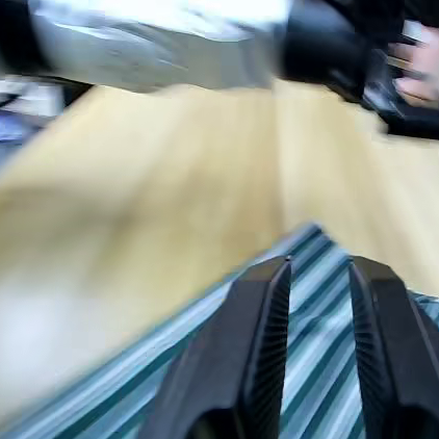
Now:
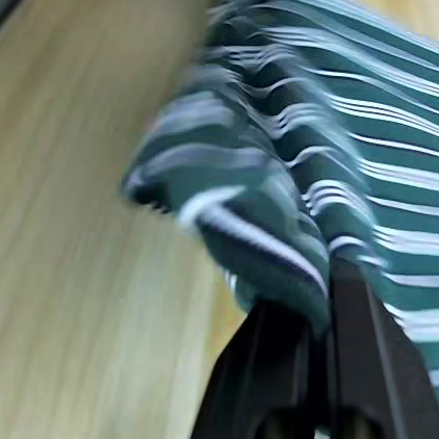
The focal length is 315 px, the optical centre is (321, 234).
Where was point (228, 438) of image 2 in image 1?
on the gripper
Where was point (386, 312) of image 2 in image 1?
on the gripper
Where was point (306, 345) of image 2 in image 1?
on the gripper
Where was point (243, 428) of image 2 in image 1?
on the gripper
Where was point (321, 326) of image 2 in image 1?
on the gripper
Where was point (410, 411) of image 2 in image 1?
on the gripper
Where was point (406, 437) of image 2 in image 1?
on the gripper
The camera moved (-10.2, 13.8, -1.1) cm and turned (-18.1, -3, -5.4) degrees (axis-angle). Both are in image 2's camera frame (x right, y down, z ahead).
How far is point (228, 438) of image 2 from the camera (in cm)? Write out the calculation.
Same point in image 1: it moves with the camera, so can't triangulate
Depth by eye ≈ 5.3 cm
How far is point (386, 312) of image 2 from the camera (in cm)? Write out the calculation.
Same point in image 1: it moves with the camera, so can't triangulate
Depth by eye ≈ 6.9 cm
